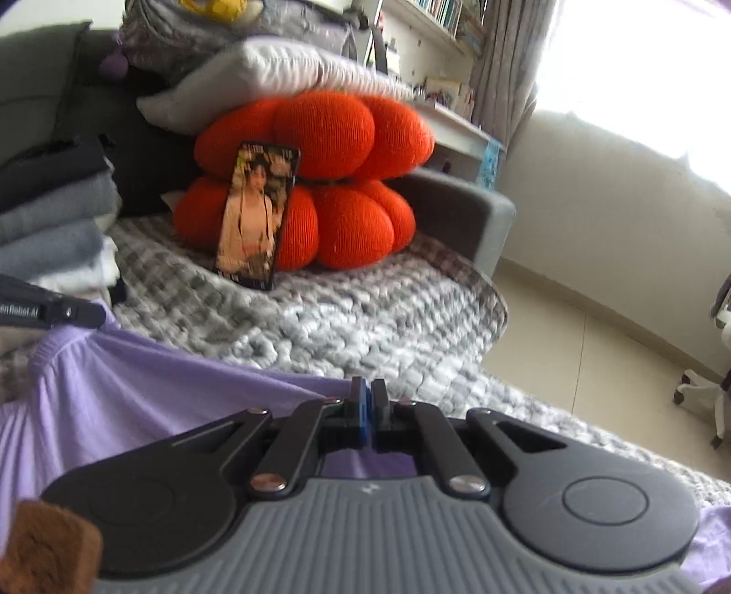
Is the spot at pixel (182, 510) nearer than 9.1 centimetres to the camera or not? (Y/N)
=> Y.
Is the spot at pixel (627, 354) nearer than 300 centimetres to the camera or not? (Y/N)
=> Y.
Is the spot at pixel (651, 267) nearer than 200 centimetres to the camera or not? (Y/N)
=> Y.
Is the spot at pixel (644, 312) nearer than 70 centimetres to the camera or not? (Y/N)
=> N.
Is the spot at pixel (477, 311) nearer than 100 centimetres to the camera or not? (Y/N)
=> Y.
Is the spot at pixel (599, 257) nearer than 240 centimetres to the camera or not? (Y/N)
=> Y.
